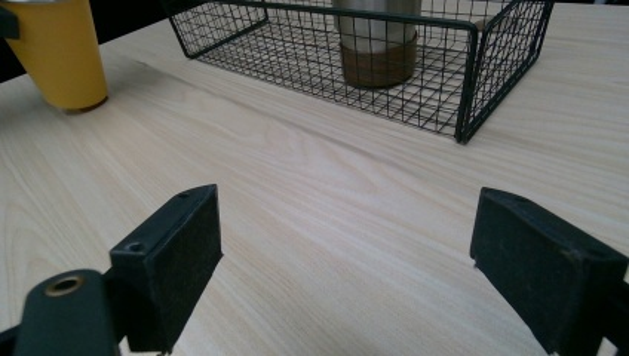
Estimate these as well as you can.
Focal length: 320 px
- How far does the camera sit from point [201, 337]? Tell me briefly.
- 151 mm or so.
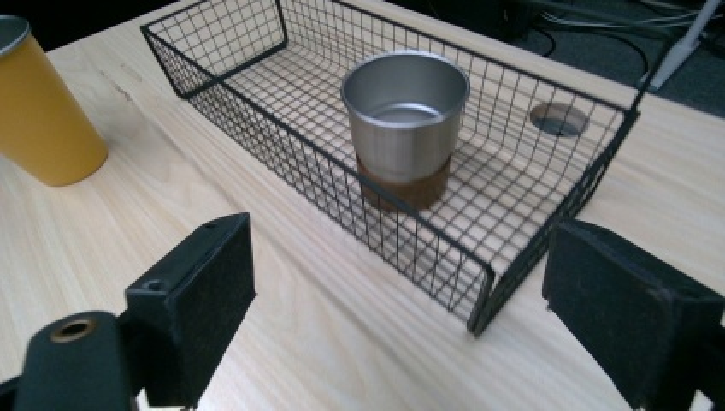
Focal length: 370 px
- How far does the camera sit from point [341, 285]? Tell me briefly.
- 242 mm or so.
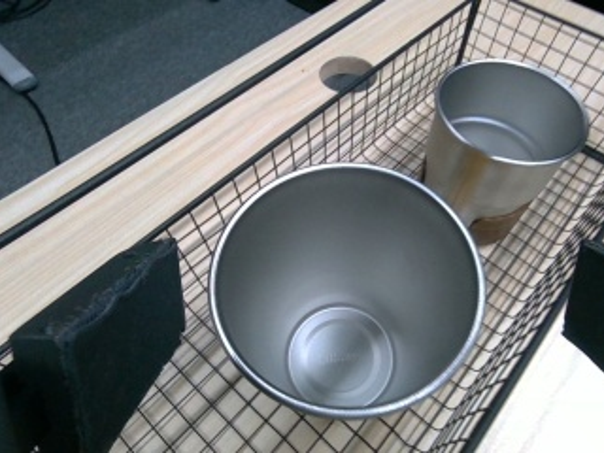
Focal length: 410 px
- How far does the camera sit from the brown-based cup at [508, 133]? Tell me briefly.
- 242 mm or so.
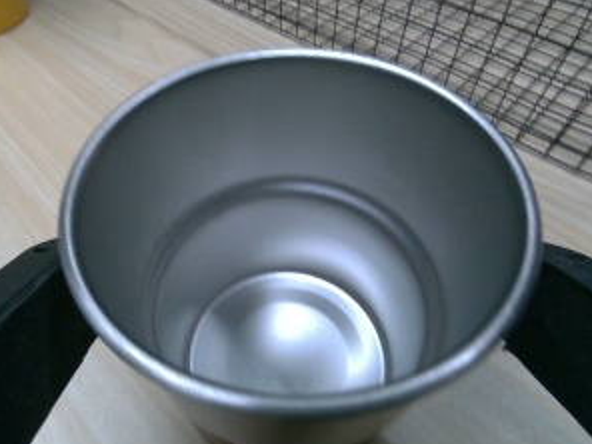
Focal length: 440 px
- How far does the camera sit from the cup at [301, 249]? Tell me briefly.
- 114 mm or so.
